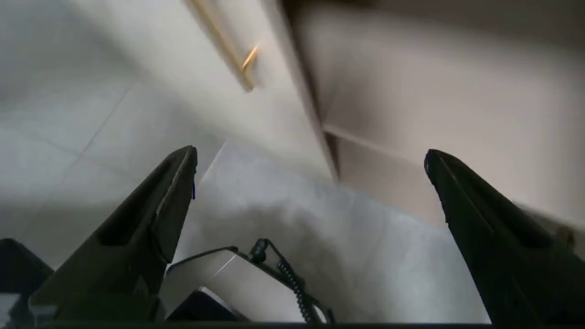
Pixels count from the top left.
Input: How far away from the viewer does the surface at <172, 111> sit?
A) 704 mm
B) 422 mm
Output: A
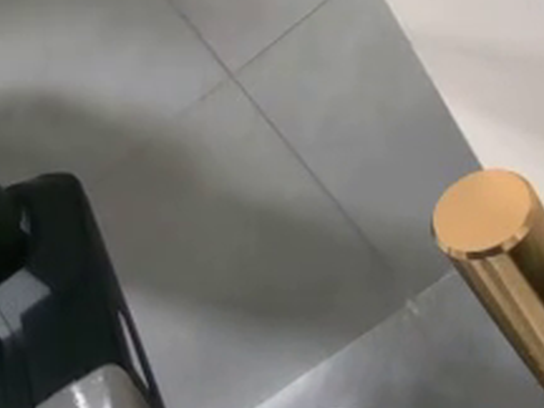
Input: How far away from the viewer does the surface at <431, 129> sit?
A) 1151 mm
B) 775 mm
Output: B
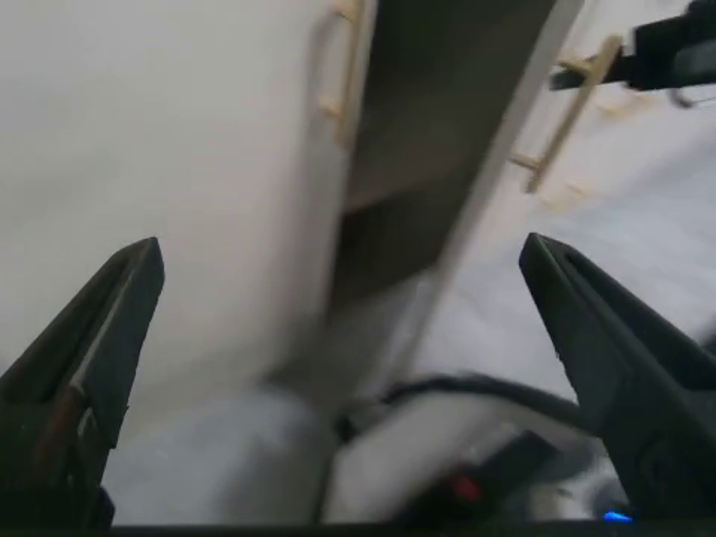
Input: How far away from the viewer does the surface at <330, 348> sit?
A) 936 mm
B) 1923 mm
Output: A
